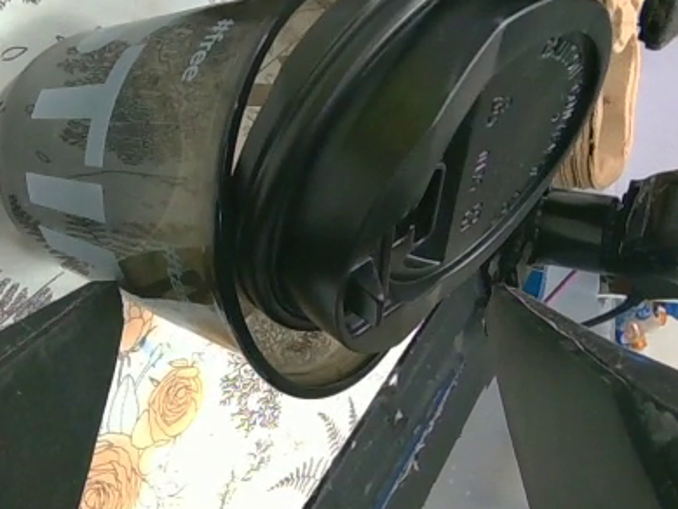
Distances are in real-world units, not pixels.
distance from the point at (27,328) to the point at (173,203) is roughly 3.2 cm
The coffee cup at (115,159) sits 13.0 cm from the camera.
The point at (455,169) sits 11.9 cm from the camera.
